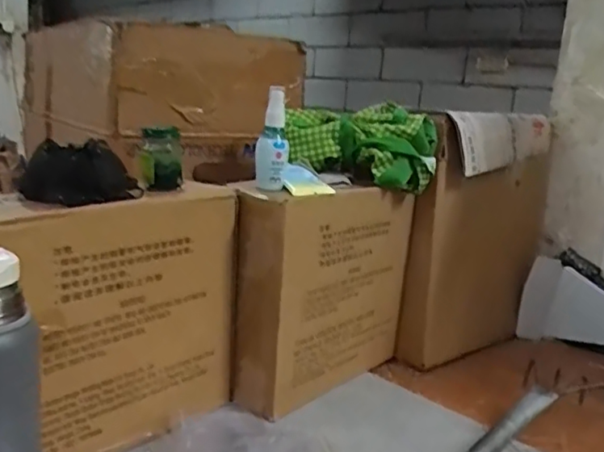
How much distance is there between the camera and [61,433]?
0.587 metres

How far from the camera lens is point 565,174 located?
1.086m

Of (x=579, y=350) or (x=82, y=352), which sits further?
(x=579, y=350)

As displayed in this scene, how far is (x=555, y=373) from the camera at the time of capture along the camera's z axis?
2.796 feet

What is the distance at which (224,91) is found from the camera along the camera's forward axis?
969 mm

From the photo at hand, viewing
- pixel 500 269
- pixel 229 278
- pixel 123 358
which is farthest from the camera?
pixel 500 269

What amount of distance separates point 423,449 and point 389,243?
0.286 meters

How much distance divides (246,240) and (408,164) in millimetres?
248

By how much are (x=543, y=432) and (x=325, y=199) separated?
0.413 meters

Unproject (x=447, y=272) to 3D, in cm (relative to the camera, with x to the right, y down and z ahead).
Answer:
(21.9, 7.0, 90.5)

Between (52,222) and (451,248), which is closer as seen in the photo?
(52,222)

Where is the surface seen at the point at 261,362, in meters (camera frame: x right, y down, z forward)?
(-0.049, 0.165, 0.729)

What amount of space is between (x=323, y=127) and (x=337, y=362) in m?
0.323

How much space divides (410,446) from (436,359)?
0.241m

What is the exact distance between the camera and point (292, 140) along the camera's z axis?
0.833m

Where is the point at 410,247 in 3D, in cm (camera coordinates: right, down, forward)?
(16.2, 3.2, 89.6)

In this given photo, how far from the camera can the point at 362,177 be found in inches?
35.82

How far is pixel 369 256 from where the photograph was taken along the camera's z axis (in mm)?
827

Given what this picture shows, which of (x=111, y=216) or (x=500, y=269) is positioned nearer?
(x=111, y=216)

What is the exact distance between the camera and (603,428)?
77.2 cm

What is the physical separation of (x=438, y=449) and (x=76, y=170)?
493 mm

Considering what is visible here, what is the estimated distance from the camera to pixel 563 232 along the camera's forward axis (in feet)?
3.607

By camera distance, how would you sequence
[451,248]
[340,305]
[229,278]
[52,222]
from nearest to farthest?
1. [52,222]
2. [229,278]
3. [340,305]
4. [451,248]
